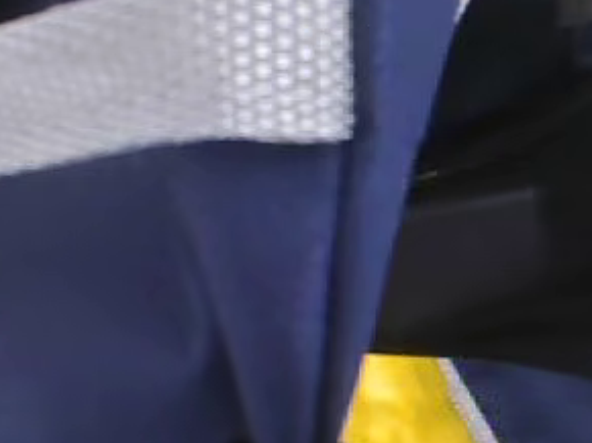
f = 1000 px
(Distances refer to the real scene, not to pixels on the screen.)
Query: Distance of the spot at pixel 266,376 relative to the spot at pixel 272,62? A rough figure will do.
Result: 34 millimeters.
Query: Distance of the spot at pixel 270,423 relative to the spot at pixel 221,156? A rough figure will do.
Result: 30 millimeters.
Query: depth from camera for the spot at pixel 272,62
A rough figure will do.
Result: 102 millimeters.
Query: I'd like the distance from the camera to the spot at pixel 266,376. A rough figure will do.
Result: 109 millimeters.
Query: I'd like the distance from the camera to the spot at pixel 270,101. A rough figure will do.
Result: 103 millimeters.
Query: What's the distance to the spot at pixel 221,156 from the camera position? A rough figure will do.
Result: 113 millimeters.
